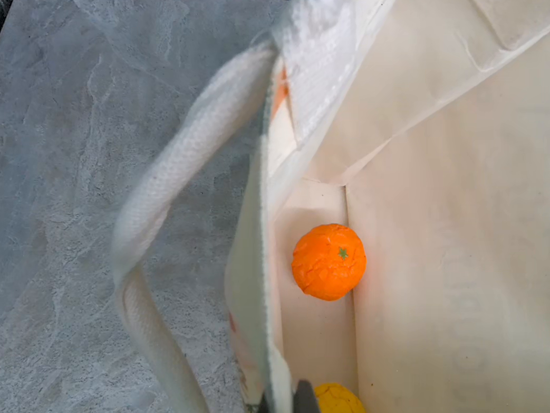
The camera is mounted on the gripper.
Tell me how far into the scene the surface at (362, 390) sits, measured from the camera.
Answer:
about 33.3 centimeters
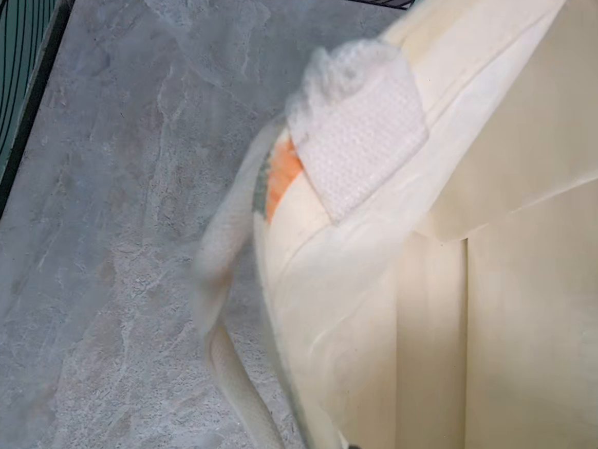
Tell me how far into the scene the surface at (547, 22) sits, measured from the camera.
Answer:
about 9.1 centimeters
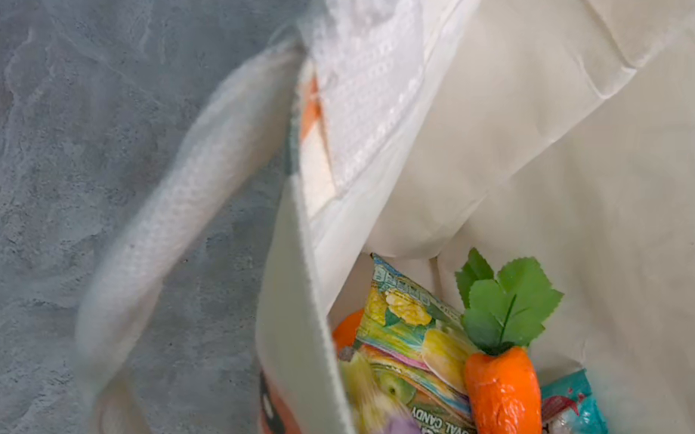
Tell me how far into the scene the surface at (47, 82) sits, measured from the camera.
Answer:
about 41.5 centimeters
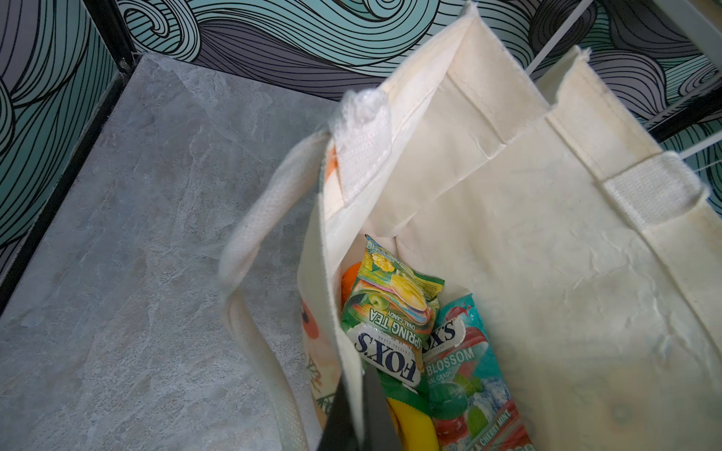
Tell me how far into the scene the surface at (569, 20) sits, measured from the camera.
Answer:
about 29.9 centimeters
